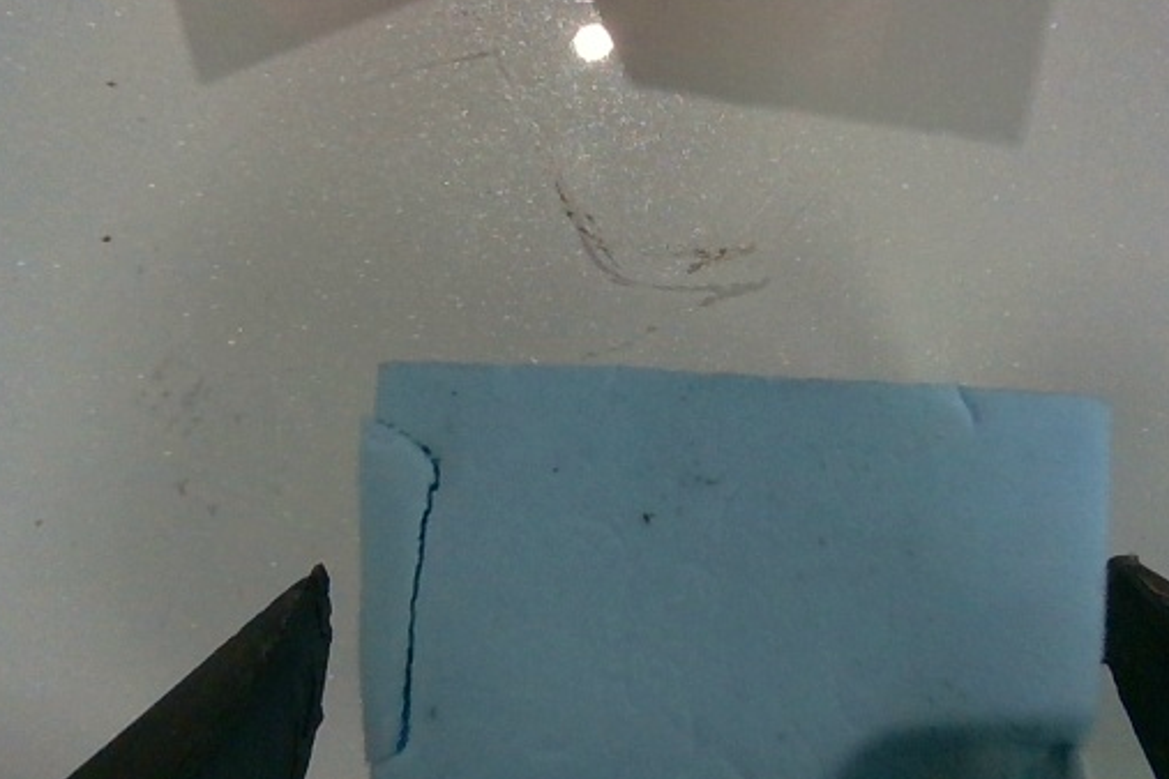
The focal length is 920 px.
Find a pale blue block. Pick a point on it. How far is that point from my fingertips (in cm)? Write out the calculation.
Where the fingertips would meet: pixel (670, 588), depth: about 10.0 cm
Pale blue block: pixel (736, 604), depth: about 7.3 cm
Forward = object depth - fingertip depth = 7.3 - 10.0 = -2.7 cm
Right of the fingertips: about 0.3 cm
Down from the fingertips: about -0.5 cm
Straight-line distance = sqrt(forward^2 + right^2 + down^2) = sqrt((-2.7)^2 + 0.3^2 + (-0.5)^2) = 2.8 cm
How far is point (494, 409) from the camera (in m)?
0.079
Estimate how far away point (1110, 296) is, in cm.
13.2
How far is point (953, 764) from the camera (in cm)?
7.0
